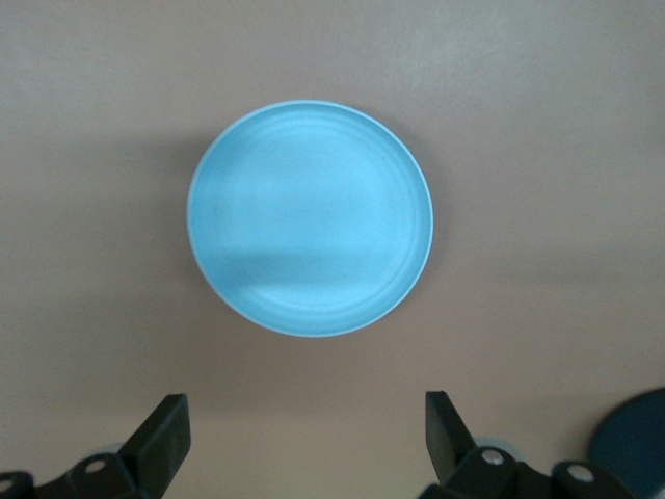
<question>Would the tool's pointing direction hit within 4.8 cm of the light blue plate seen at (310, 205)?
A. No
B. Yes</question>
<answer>A</answer>
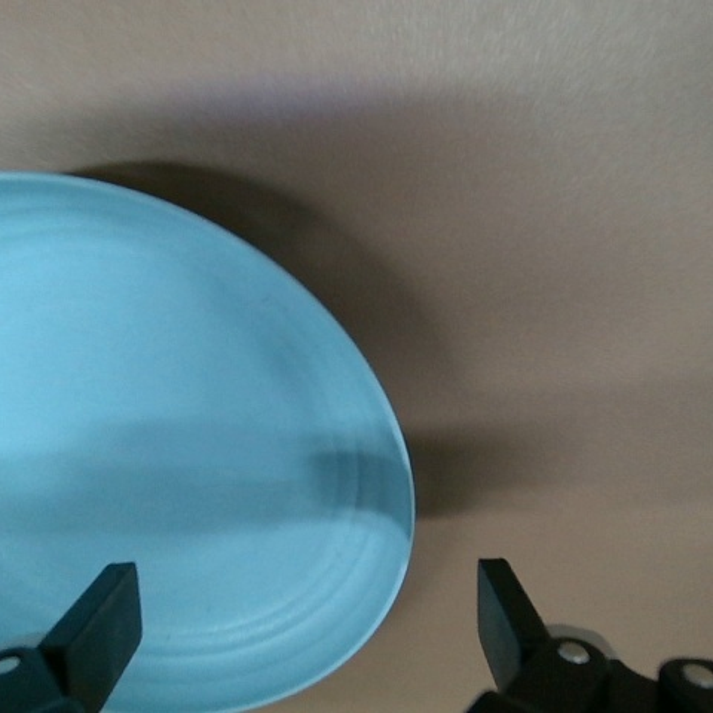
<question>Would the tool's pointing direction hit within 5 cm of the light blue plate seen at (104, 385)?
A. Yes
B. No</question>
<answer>B</answer>
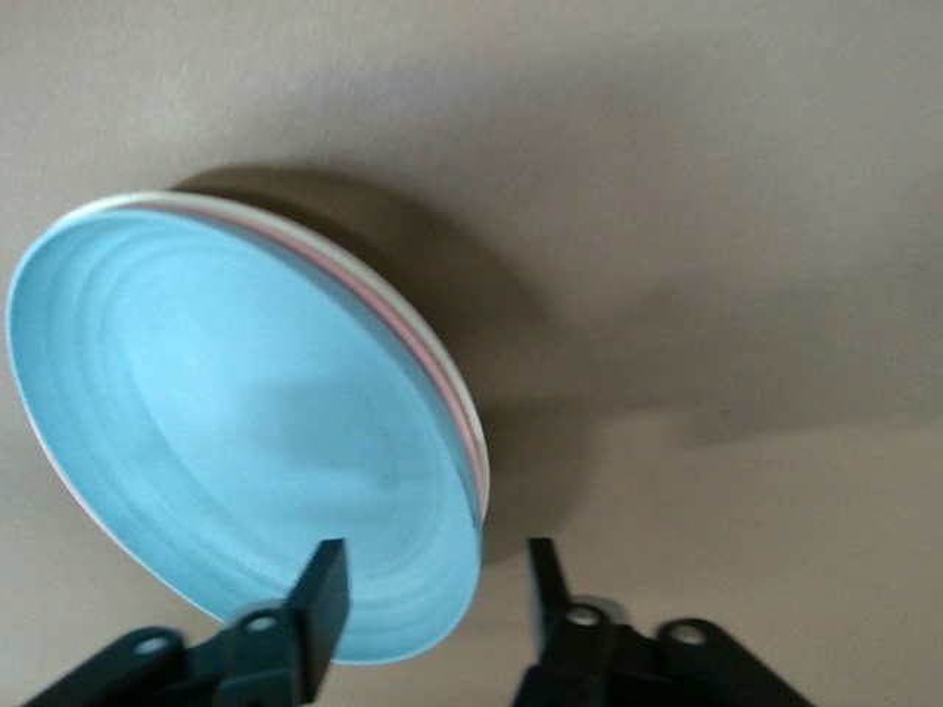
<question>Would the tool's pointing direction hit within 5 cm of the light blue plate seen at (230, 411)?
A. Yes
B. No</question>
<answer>B</answer>
